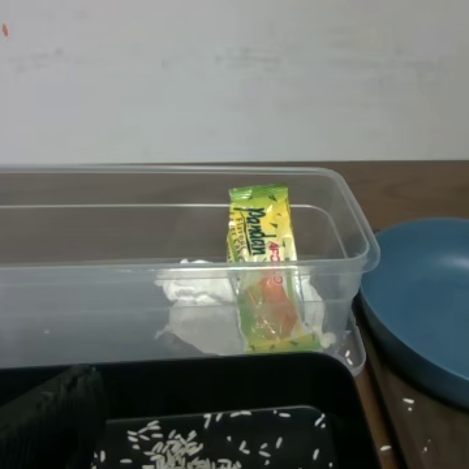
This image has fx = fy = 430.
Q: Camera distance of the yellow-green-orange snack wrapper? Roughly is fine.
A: The yellow-green-orange snack wrapper sits 315 millimetres from the camera.
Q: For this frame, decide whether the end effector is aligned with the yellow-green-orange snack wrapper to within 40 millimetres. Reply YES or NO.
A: NO
